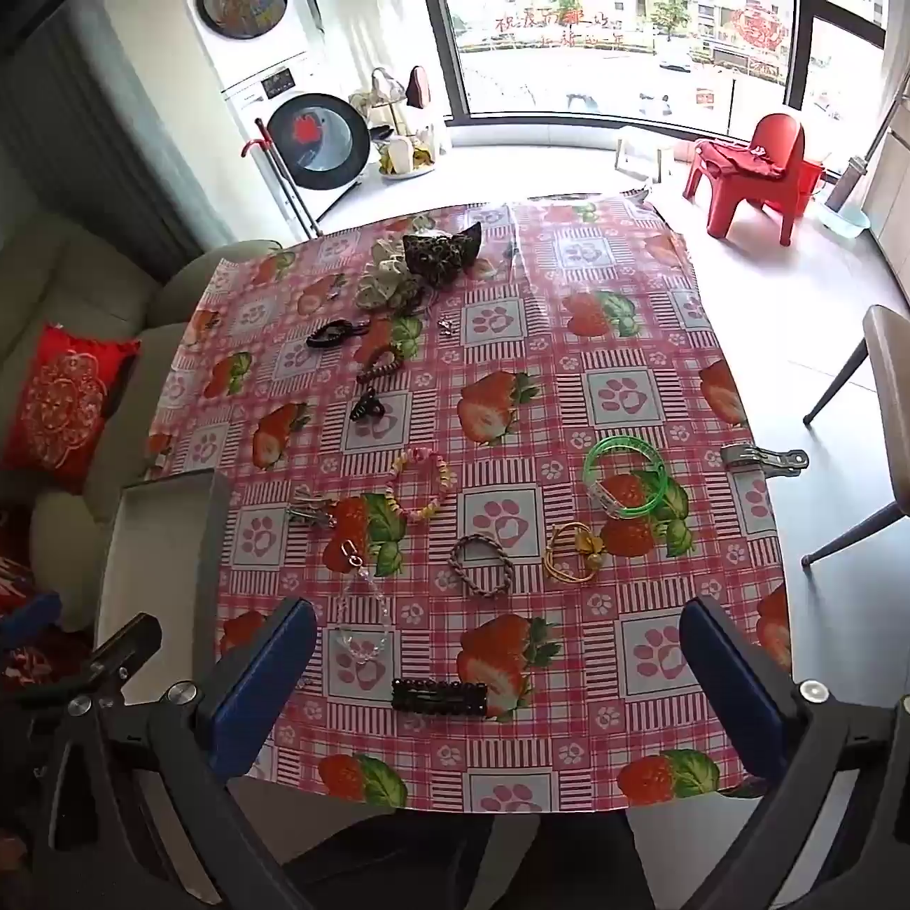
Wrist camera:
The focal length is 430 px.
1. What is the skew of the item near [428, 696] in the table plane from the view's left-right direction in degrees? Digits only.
2
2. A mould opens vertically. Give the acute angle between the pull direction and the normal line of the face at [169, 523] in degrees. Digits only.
1
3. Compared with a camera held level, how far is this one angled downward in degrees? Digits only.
59
